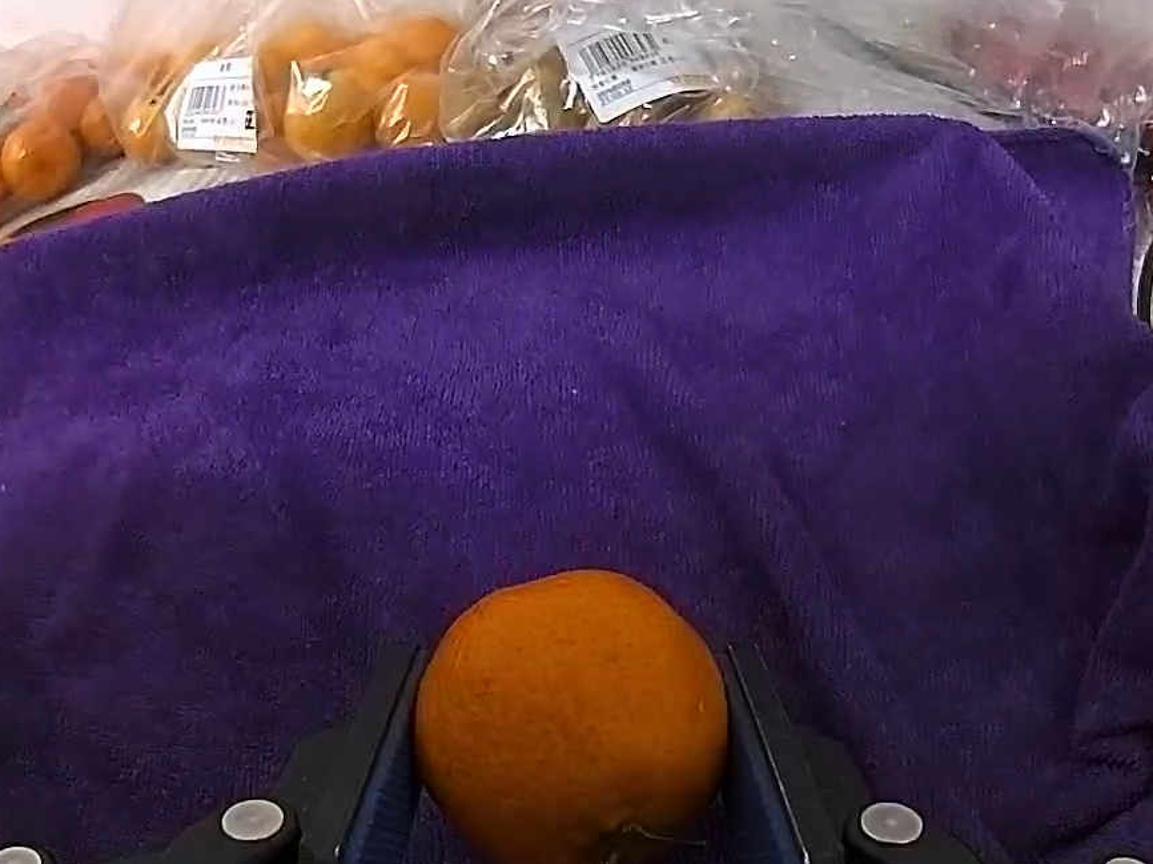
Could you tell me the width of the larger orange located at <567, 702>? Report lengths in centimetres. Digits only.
3.9
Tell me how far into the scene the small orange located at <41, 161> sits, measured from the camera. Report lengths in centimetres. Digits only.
30.2
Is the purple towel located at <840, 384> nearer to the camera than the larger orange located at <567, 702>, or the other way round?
larger orange
